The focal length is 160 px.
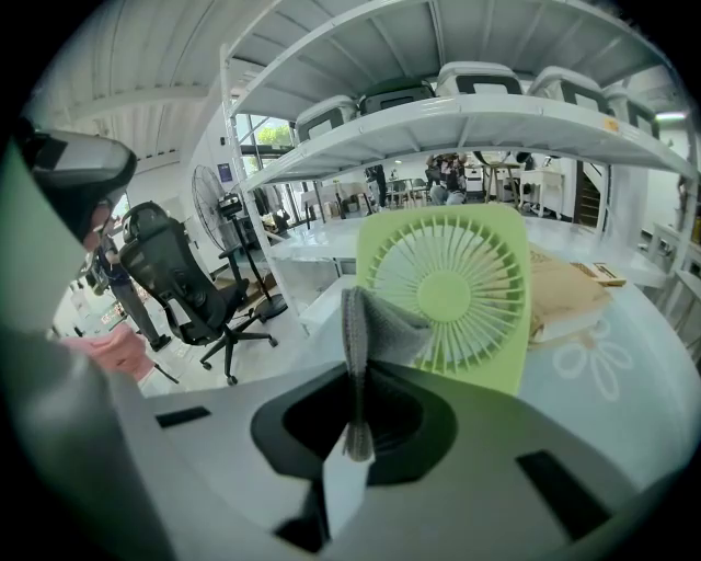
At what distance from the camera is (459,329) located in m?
0.099

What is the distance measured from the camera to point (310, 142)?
1.438 ft

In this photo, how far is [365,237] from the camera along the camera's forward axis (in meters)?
0.130

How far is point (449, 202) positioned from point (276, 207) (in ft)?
12.647

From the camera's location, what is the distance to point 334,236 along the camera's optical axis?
79.7 cm

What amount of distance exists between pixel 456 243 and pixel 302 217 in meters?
4.838

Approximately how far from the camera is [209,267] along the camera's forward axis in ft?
8.679

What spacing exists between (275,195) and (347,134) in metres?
4.178

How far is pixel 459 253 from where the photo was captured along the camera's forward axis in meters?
0.102

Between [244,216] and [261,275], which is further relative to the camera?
[244,216]

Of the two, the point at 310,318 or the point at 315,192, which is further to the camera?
the point at 315,192

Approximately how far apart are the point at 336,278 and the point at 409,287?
4.789 ft

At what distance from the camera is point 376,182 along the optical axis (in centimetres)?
362.6

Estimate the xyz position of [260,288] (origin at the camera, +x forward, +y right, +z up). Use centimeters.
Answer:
(180.9, -116.7, -13.1)

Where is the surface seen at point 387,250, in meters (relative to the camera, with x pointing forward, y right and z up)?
(0.123, 0.023, 0.021)

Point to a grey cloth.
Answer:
(367, 330)

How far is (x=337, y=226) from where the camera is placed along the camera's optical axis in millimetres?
1038

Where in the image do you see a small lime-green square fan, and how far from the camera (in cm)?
[460, 293], 10.0 cm
